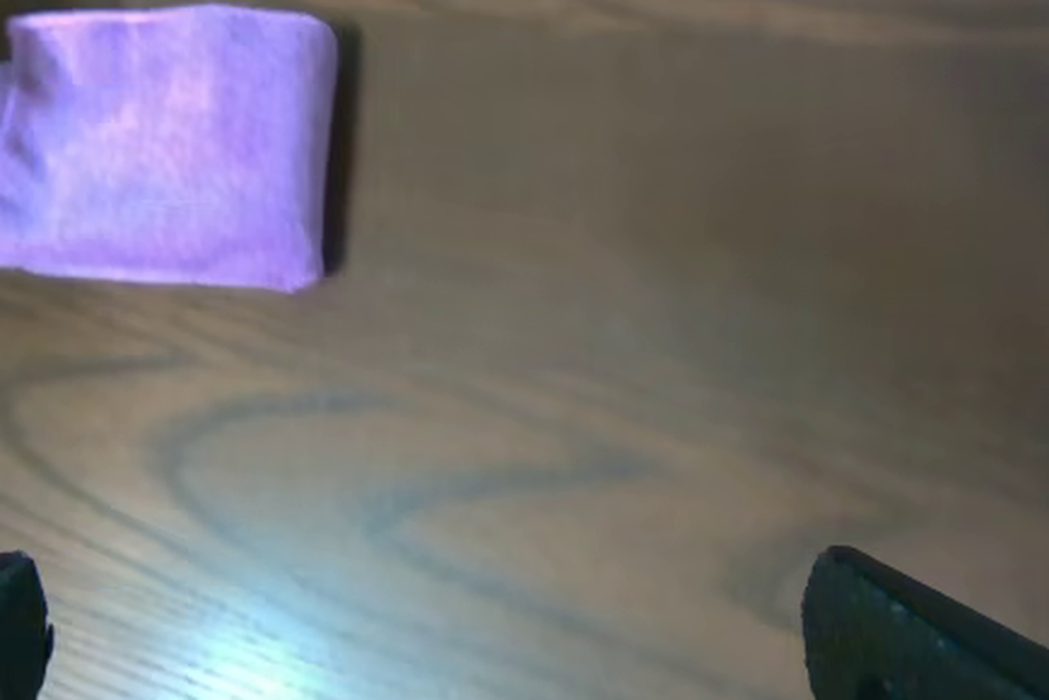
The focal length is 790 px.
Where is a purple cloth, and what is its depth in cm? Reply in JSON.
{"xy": [155, 109], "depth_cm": 33.2}
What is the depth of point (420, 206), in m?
0.334
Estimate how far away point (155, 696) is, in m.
0.307
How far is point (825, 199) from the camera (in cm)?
29.5
